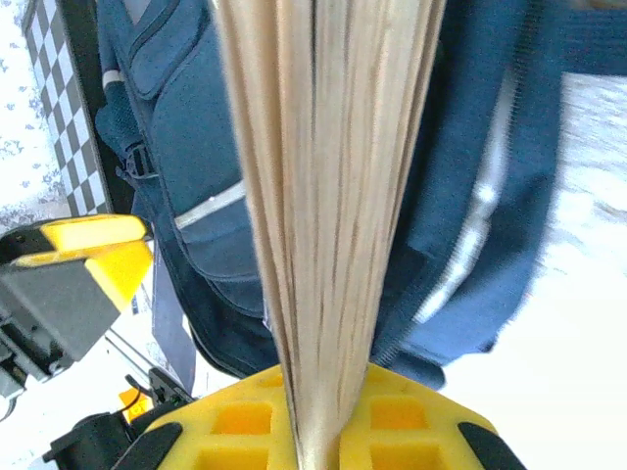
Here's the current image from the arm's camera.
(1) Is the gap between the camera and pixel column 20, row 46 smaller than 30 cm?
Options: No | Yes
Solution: No
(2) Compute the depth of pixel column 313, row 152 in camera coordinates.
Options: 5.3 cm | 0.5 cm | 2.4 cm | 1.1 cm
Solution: 5.3 cm
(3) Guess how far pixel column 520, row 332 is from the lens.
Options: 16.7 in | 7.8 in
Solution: 7.8 in
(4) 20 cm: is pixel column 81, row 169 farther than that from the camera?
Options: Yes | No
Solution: Yes
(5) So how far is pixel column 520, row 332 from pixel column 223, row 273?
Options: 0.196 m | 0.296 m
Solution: 0.196 m
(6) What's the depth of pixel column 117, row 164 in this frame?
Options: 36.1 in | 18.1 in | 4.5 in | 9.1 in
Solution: 18.1 in
